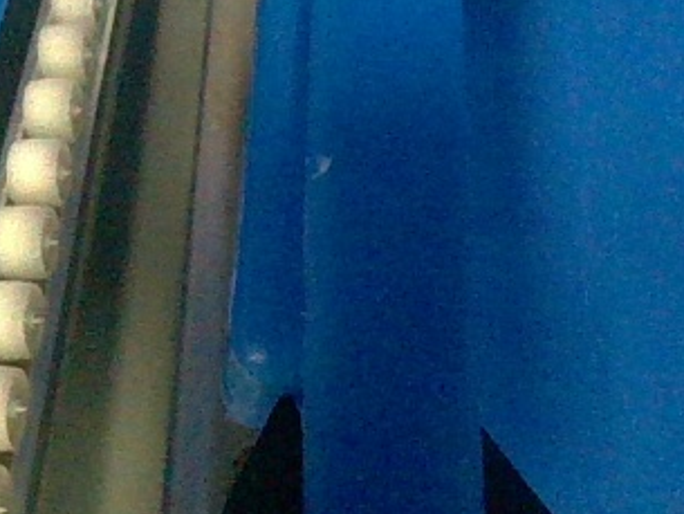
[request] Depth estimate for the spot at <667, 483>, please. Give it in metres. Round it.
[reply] It's about 0.24 metres away.
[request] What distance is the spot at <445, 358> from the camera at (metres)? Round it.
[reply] 0.08 metres, roughly.
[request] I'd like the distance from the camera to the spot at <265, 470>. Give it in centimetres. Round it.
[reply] 8 centimetres or so.
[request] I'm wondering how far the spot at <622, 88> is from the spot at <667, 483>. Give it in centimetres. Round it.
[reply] Estimated: 12 centimetres.
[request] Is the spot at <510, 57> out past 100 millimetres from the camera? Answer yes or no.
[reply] Yes.
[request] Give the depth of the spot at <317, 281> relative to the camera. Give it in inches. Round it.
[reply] Looks like 3 inches.
